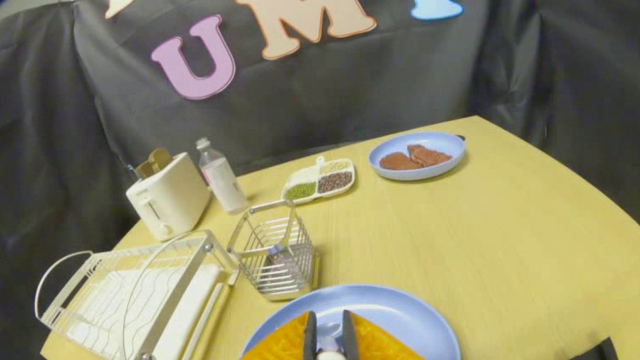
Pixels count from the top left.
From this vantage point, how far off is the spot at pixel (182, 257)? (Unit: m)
The camera is 0.501 m from the spot at pixel (182, 257).
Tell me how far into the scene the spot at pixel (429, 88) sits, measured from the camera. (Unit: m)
Looks like 0.775 m.
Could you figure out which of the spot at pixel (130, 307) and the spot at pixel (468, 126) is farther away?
The spot at pixel (468, 126) is the more distant one.
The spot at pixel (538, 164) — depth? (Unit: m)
Somewhere near 0.417 m.
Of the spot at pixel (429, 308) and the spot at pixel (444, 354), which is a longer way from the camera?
The spot at pixel (429, 308).
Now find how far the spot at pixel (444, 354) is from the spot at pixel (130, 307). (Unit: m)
About 0.537 m.
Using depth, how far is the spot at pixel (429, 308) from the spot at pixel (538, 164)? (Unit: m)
About 0.409 m.
